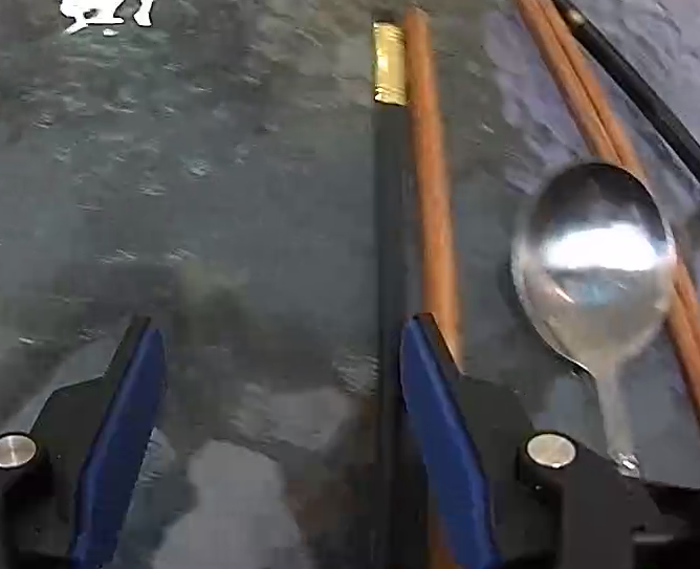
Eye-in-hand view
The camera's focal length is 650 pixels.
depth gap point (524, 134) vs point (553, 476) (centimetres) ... 10
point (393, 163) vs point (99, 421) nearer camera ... point (99, 421)
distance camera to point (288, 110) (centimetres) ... 17
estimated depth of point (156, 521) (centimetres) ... 12
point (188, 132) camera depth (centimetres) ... 16
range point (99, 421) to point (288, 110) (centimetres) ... 11
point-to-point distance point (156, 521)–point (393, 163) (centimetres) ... 10
